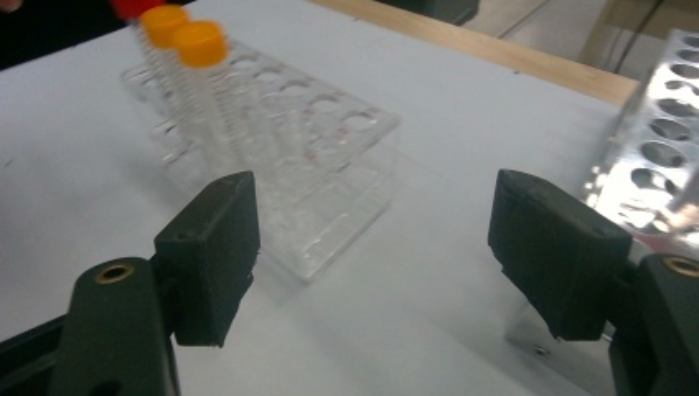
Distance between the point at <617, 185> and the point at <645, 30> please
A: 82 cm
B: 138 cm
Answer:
B: 138 cm
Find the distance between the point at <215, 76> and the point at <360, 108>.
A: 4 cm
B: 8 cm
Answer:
B: 8 cm
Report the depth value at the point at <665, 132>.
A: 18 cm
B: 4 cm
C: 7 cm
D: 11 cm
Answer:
A: 18 cm
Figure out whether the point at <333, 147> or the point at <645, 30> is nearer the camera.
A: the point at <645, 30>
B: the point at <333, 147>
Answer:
B: the point at <333, 147>
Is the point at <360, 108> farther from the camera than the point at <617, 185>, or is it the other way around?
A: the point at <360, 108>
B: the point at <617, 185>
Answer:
A: the point at <360, 108>
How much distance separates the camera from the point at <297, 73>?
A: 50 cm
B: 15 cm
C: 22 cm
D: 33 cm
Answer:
C: 22 cm
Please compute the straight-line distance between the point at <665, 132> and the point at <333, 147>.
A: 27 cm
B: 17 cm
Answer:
B: 17 cm
